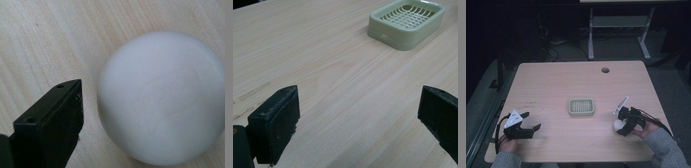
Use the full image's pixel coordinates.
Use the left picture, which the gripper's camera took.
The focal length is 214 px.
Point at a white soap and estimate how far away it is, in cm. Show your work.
Location: (164, 97)
Endpoints: (165, 31), (165, 165)
Apparent span = 165 - 31 = 134 px
Physical span ≈ 6.3 cm
Depth = focal length * physical span / apparent span = 214 * 6.3 / 134 = 10.1 cm
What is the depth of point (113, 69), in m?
0.098
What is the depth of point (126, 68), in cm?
9.7
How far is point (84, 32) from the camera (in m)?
0.129
